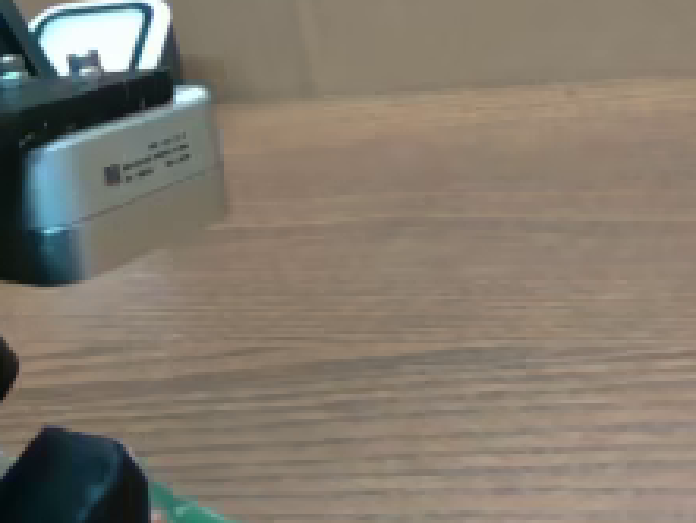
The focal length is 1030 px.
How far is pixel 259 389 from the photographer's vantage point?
409 millimetres

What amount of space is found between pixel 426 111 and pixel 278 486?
0.301 m

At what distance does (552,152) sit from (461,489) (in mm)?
238

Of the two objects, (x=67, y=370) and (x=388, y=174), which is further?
(x=388, y=174)

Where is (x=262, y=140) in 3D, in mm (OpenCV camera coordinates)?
(-51, -73, 601)

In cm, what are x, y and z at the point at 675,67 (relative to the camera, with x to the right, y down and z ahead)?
(19.1, -11.4, 59.2)

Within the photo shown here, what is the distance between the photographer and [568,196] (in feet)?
1.631

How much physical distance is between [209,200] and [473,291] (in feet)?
0.921

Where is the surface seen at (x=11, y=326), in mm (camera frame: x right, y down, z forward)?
(-155, 29, 470)

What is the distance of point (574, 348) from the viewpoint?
0.404 m

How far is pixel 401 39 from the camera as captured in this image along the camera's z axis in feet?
2.021

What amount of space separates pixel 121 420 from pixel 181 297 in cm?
8.2

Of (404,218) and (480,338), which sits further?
(404,218)

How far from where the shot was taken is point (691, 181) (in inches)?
19.52

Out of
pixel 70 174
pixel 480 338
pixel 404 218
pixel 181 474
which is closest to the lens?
pixel 70 174

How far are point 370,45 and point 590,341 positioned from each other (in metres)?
0.282

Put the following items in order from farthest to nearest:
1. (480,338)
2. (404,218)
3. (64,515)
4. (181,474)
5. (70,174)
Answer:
(404,218) > (480,338) > (181,474) > (70,174) > (64,515)

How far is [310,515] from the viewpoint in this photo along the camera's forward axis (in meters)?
0.351

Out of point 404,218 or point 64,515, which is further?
point 404,218

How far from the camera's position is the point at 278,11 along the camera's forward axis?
0.621 meters

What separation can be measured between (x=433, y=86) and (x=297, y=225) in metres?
0.167

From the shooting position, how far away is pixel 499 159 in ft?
1.776

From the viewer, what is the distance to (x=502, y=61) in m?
0.611
